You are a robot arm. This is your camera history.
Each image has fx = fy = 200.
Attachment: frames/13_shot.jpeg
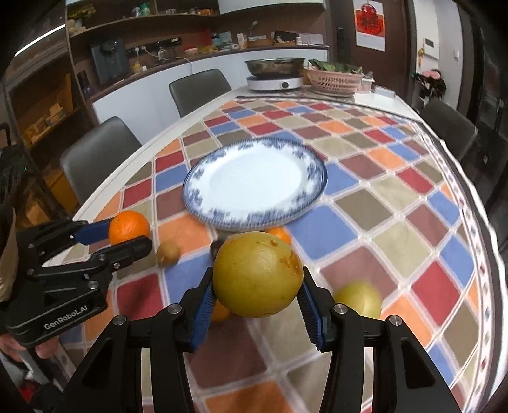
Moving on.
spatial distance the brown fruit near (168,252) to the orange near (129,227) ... 7.3 centimeters
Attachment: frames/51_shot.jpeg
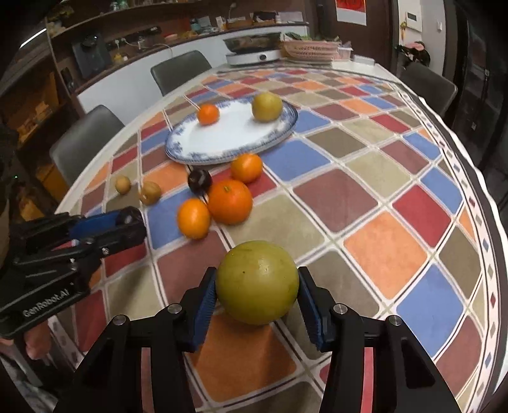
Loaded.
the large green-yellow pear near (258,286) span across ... 4.2 centimeters
